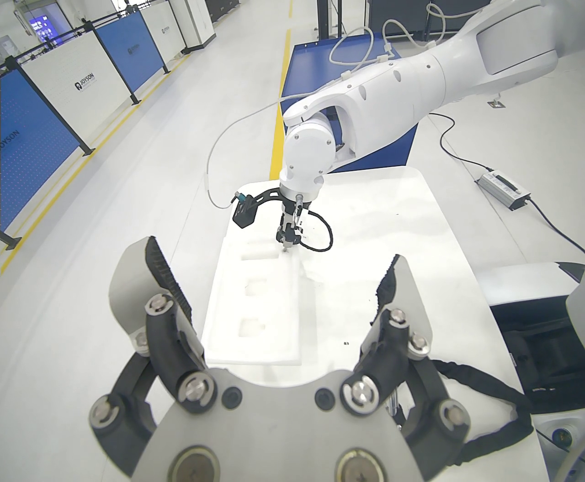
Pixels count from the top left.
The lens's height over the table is 47.0 cm.
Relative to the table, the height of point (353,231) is 0.0 cm.
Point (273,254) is 2.8 cm above the table.
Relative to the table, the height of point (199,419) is 40.4 cm.
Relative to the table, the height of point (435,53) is 38.0 cm.
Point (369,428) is 39.8 cm above the table.
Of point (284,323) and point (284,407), point (284,323) is lower.
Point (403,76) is 36.4 cm above the table.
